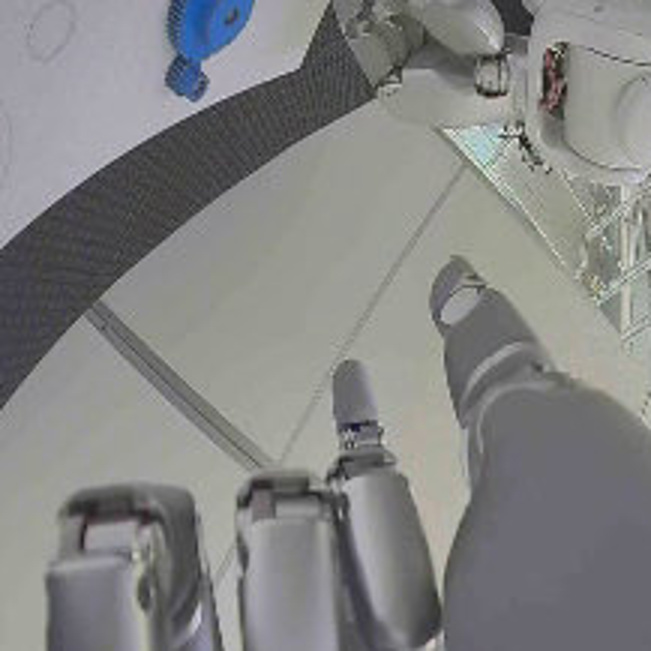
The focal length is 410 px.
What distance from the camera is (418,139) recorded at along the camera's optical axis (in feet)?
4.042

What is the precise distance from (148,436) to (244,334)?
31.1cm

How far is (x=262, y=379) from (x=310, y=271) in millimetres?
262

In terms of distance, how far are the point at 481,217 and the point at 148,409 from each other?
3.418 feet

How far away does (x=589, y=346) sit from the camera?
4.051ft

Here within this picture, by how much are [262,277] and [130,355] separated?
367 millimetres

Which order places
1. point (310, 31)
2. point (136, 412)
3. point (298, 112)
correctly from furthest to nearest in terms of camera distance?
point (136, 412), point (298, 112), point (310, 31)

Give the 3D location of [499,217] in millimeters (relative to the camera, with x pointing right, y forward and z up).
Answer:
(538, 1234, 299)

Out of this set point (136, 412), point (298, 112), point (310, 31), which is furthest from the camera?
point (136, 412)

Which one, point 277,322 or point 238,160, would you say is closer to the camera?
point 238,160

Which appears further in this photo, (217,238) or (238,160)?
(217,238)

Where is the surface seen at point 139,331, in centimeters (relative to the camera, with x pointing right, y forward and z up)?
(-47.4, 102.4, 0.6)

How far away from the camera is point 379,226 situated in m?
1.188

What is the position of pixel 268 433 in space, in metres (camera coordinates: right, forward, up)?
(-0.151, 1.052, -0.216)

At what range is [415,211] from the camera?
121.4 cm

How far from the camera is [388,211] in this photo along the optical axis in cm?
119.8

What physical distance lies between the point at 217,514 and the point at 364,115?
968 mm

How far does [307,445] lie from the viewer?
1074mm

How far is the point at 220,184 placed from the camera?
1.338 feet

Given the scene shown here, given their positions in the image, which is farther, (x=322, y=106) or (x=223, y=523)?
(x=223, y=523)

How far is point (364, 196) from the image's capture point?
1188mm

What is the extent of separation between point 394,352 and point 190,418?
56.8 centimetres

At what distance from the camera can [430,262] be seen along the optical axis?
1192mm
